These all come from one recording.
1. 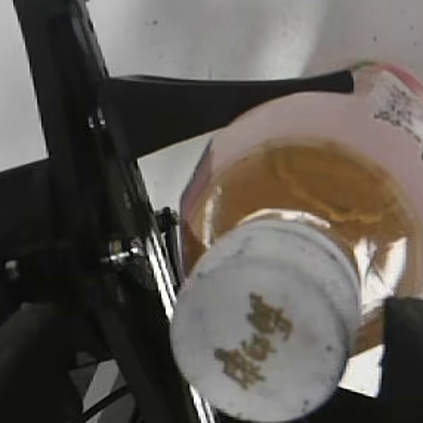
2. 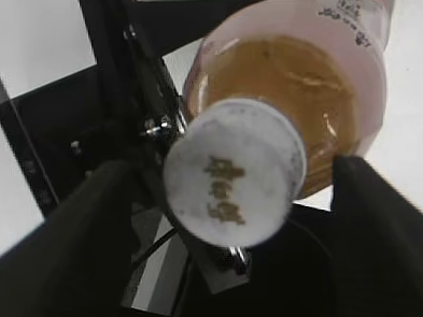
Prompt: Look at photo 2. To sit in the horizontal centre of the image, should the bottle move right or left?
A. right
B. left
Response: B.

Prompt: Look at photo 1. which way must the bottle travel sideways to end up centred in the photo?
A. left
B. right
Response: A.

